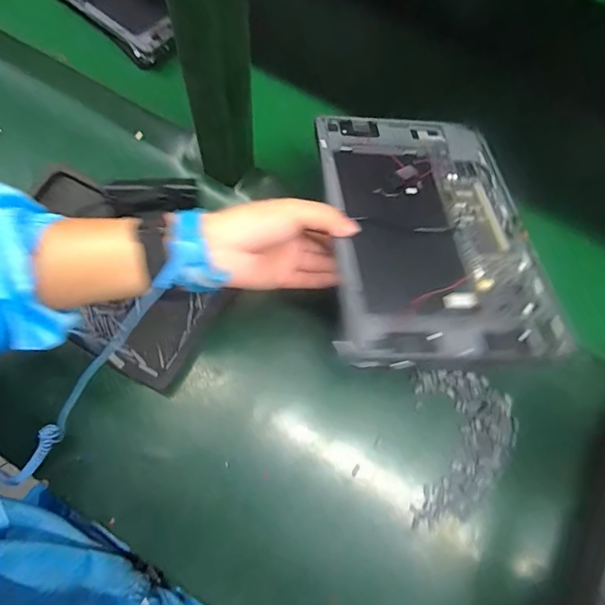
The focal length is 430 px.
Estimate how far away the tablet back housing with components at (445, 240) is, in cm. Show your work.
Opposite edges: (334, 344), (574, 344)
Actual size ≈ 20.0 cm
Size in pixels = 574 - 334 = 240 px
Distance = focal length * actual size / size in pixels = 430 * 20.0 / 240 = 35.8 cm
